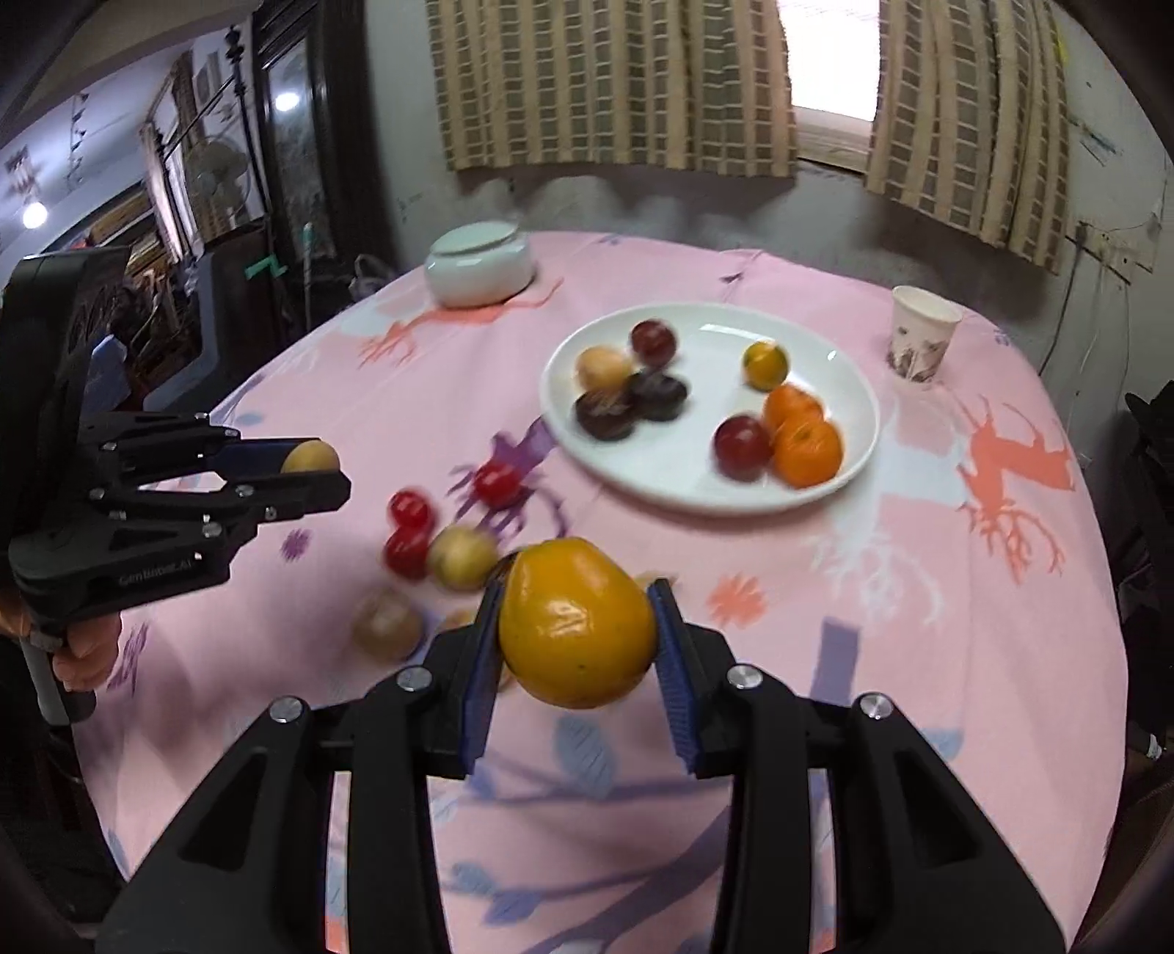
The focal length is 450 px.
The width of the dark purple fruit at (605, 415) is 4.1 centimetres.
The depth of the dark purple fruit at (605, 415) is 30.1 centimetres.
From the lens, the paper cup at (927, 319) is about 28.4 centimetres away.
